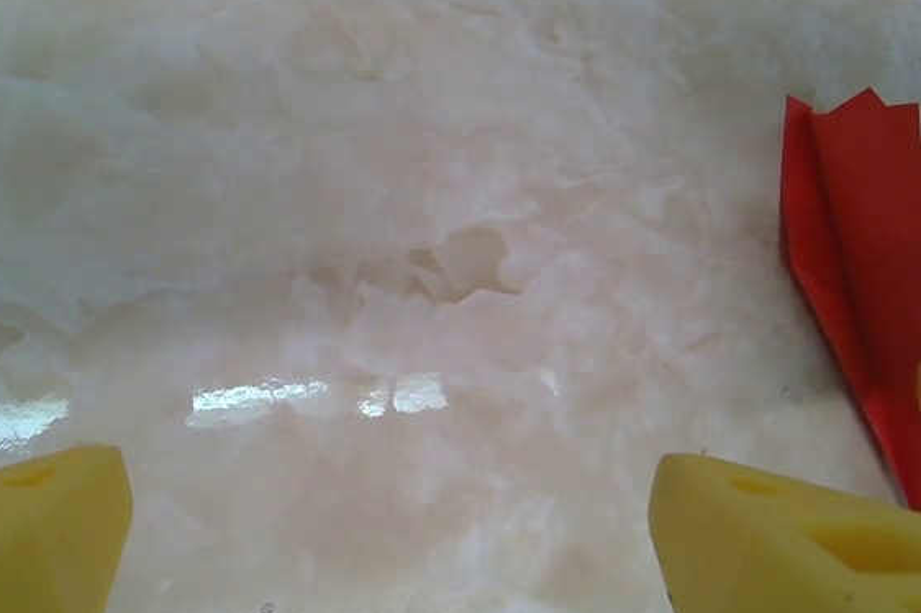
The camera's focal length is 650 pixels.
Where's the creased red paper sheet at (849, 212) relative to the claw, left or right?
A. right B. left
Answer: A
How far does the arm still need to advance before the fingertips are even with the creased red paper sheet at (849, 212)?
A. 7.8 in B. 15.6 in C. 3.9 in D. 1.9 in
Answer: A
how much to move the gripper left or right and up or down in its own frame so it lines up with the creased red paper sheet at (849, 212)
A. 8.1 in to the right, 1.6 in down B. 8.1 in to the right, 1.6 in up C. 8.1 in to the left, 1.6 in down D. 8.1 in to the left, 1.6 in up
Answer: A
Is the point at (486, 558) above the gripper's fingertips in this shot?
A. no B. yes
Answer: A
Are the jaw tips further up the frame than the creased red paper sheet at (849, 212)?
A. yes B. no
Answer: B
